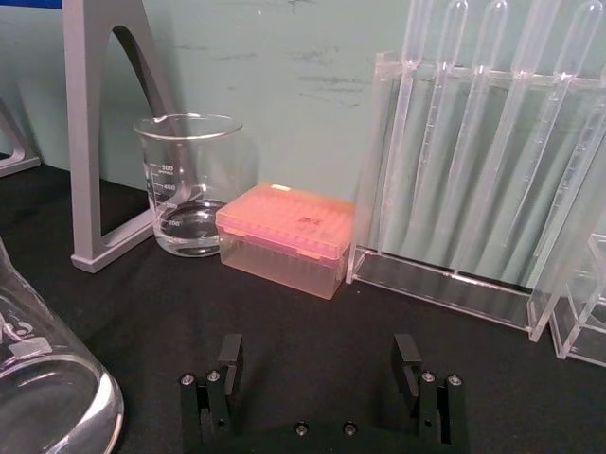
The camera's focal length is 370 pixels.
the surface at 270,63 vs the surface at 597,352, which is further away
The surface at 270,63 sits farther back.
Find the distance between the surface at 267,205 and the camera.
The surface at 267,205 sits about 13.5 inches away.
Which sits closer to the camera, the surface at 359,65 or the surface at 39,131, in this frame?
The surface at 359,65.
